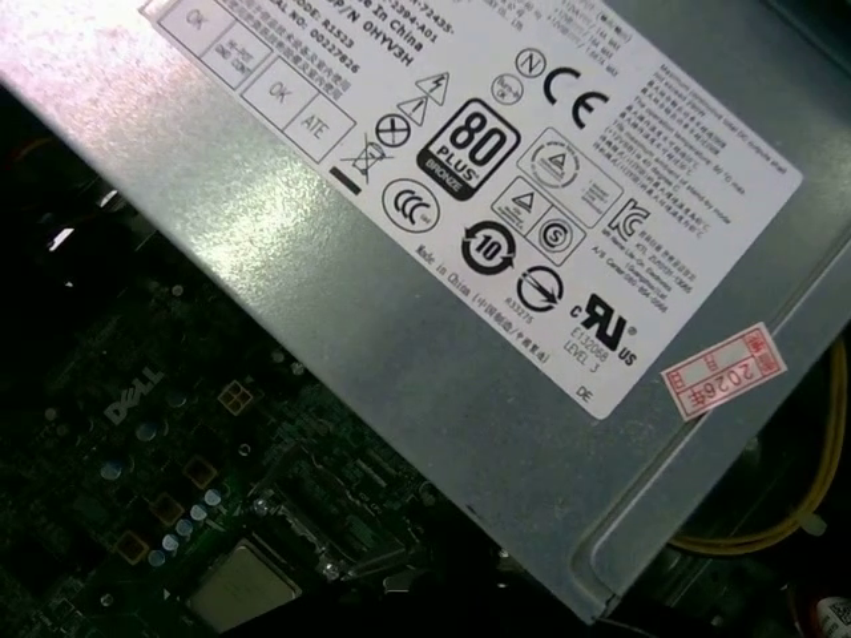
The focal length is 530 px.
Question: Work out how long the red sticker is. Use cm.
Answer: 1.5 centimeters

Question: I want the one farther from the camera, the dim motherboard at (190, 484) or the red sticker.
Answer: the dim motherboard

